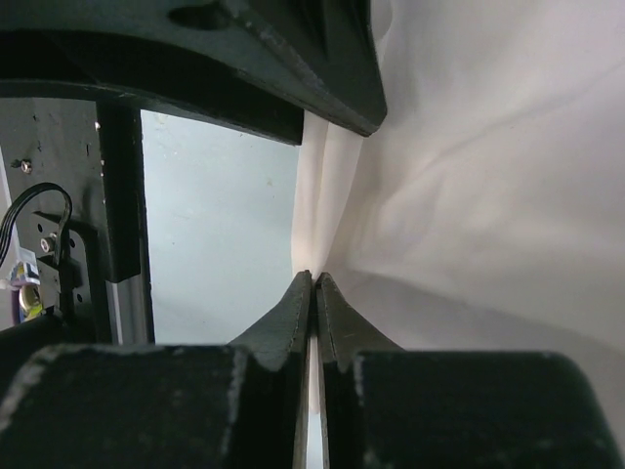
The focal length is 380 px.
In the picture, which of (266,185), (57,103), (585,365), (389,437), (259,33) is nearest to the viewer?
(389,437)

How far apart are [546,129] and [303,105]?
0.227 feet

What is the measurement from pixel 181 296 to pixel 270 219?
8.6 cm

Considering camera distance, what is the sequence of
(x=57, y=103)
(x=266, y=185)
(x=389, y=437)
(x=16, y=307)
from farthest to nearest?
(x=16, y=307) → (x=57, y=103) → (x=266, y=185) → (x=389, y=437)

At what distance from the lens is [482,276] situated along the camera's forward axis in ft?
0.417

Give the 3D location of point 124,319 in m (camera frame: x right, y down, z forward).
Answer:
(-0.133, 0.057, 0.263)

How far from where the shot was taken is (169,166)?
195 millimetres

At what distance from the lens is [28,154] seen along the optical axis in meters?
0.253

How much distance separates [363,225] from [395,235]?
13mm

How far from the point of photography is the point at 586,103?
0.101 metres

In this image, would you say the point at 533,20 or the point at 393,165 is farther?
the point at 393,165

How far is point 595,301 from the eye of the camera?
0.369 ft

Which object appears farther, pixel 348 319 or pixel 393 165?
pixel 393 165

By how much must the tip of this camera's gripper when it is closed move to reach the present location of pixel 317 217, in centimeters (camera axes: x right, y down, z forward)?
(0.2, -2.4, -0.3)

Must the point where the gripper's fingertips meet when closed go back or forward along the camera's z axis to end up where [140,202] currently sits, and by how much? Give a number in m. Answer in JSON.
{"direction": "forward", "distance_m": 0.094}

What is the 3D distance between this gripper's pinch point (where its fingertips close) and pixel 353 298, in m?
0.019

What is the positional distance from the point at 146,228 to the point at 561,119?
20.3 centimetres

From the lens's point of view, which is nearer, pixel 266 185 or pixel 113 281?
pixel 266 185

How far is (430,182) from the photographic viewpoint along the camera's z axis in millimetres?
128

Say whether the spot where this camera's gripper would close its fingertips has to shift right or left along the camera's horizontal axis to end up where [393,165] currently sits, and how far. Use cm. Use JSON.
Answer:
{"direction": "right", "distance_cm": 2.8}

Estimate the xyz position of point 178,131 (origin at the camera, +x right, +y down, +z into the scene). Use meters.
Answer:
(-0.068, -0.051, 0.185)

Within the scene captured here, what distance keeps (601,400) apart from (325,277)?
9.5 centimetres

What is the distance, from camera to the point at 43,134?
0.240m

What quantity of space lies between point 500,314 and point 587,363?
0.093 feet

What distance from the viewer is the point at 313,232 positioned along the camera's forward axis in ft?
0.487

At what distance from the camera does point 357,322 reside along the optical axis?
0.308ft

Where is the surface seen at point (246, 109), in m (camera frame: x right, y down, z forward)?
(-0.021, -0.039, 0.116)
